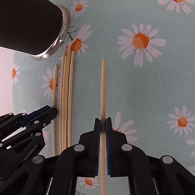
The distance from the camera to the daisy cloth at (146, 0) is 0.145 m.
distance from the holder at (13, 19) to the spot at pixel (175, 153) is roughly 0.272 m
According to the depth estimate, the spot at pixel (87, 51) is 0.188 m from the camera.
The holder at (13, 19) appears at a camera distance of 0.121 m.
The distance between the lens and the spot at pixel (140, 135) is 0.160 m.
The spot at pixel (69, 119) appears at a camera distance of 0.203 m.
